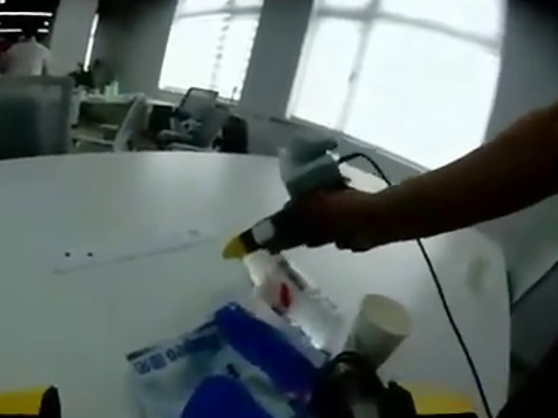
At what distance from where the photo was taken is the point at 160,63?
423.1cm

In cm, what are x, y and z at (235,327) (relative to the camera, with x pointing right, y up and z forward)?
(-4.4, -12.2, 31.3)

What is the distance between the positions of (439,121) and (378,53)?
2.407ft

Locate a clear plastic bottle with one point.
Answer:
[289, 290]

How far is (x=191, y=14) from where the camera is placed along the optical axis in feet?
12.281

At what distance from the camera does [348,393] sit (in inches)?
10.93

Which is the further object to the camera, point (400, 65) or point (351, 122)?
point (351, 122)

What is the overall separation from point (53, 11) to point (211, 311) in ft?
19.419

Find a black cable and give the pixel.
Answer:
(453,327)

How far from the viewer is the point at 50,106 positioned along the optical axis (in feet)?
2.637

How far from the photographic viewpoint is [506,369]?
0.346 m

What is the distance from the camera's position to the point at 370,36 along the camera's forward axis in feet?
7.415

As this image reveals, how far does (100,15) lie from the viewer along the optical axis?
14.025 ft

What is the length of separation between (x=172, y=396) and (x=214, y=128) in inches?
99.63

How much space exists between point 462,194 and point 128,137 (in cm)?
207.1

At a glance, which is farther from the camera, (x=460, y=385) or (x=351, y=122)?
(x=351, y=122)

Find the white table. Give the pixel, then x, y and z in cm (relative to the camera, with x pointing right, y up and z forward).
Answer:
(0, 281), at (-34.3, -8.3, 27.7)

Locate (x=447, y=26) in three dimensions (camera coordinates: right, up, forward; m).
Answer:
(1.252, 1.347, 1.818)

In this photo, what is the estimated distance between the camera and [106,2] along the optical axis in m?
4.144

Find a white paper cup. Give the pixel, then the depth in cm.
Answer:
[381,324], 32.5 cm

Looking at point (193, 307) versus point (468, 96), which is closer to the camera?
point (193, 307)
